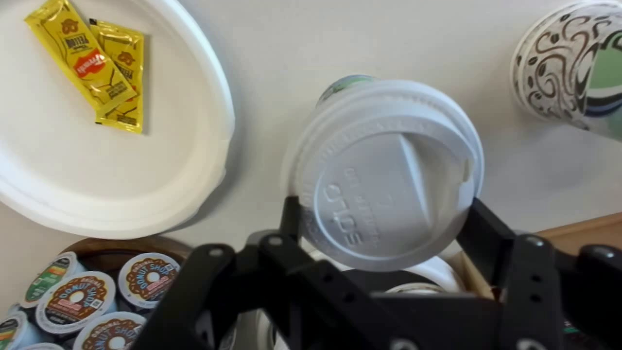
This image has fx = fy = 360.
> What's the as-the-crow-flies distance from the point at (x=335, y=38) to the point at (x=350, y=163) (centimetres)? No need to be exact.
roughly 15 centimetres
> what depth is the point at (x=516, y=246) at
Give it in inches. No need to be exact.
The depth is 5 inches.
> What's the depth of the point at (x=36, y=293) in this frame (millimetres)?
It's about 286 millimetres away.
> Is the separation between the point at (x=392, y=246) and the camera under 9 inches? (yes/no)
Yes
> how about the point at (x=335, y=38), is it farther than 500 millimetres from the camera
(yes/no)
No
